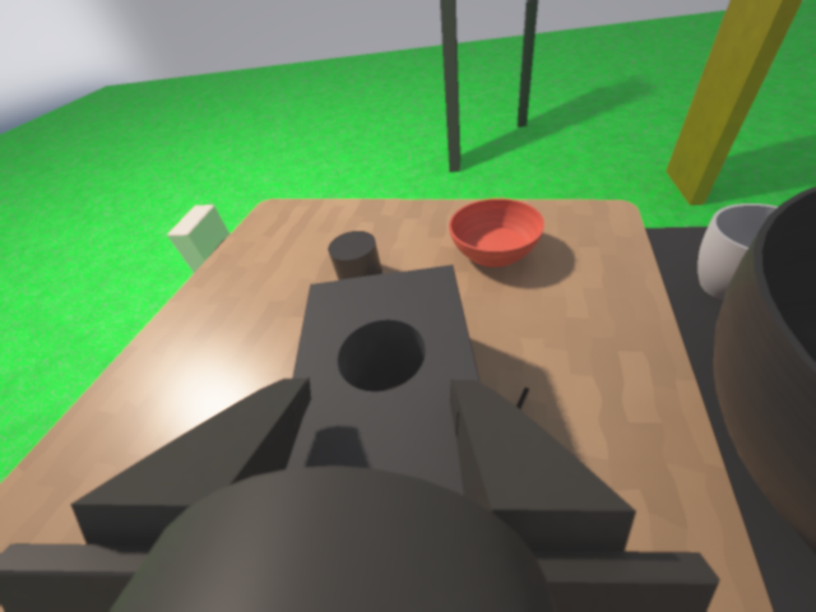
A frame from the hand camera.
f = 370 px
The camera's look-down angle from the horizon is 45°.
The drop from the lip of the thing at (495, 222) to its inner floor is 0.020 m.
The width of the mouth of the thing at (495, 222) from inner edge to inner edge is 0.063 m.
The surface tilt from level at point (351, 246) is 0°.
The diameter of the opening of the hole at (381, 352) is 0.038 m.
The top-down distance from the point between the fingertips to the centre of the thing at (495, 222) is 0.171 m.
